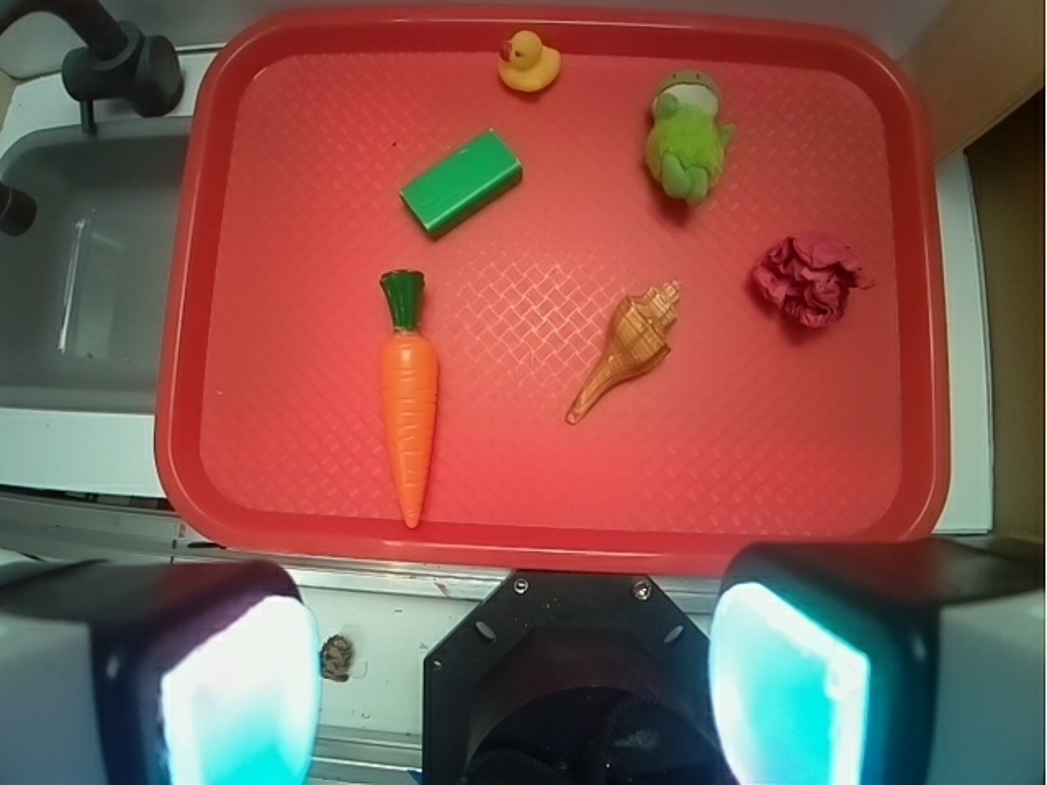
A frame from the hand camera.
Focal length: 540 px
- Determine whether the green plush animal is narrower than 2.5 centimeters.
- No
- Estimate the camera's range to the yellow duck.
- 27.0 centimeters
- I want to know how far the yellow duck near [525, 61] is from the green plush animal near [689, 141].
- 9.6 centimeters
